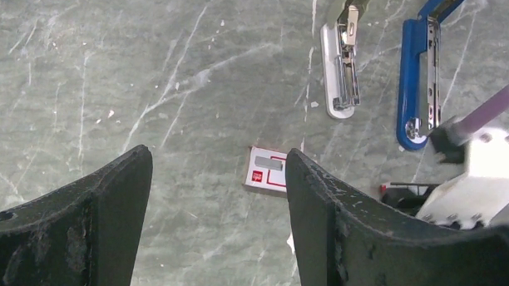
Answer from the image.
In this image, is the box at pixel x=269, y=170 less than 40 cm from the tips of the fingers? Reply YES or NO. YES.
Checking alignment with the blue stapler: does the arm go left or right? Right.
Estimate depth: the blue stapler. Round it. 39 cm.
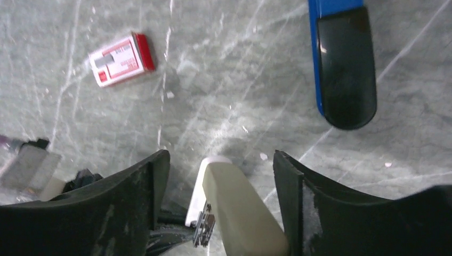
In this image, is the small red-and-white box at pixel x=121, y=58 less than 10 cm from the tips of the fingers? Reply YES or NO. NO.
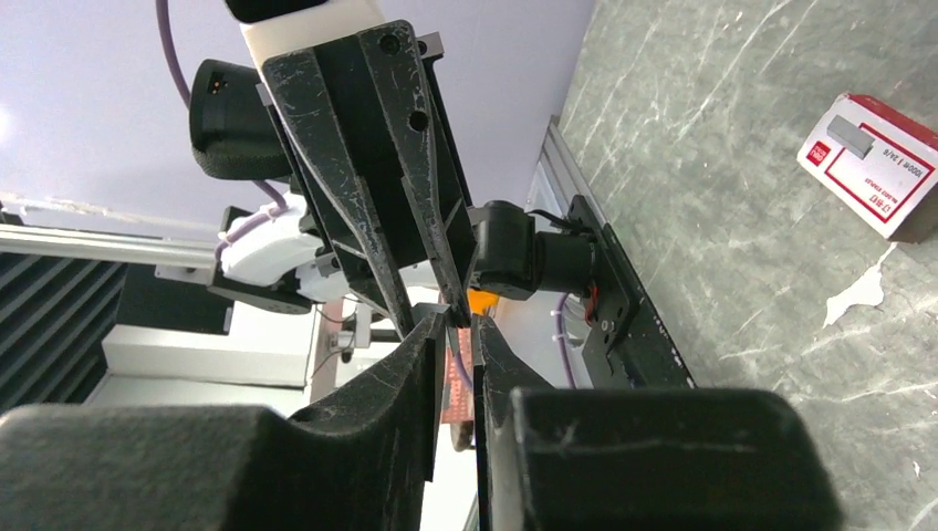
In this image, is the red-and-white box at pixel x=879, y=166 less than 16 cm from the tips of the fingers? Reply YES or NO. NO.
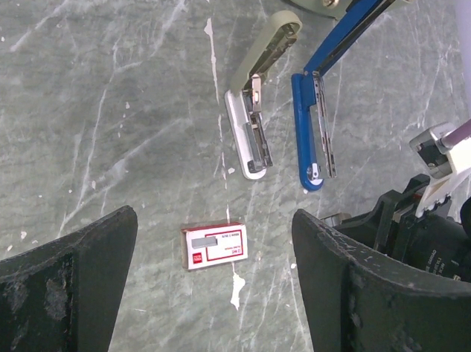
In this image, is the box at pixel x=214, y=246 less than 40 cm from the tips of the fingers? Reply YES or NO. YES.
